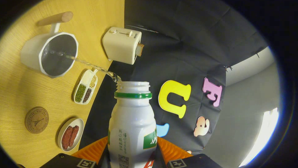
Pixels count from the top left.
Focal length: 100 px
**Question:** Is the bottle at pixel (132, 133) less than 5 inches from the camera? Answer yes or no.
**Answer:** Yes

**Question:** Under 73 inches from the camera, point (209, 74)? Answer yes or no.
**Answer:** Yes

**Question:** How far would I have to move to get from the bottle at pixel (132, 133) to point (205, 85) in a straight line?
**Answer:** 36.7 inches

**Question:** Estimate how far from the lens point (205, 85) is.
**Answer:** 33.1 inches

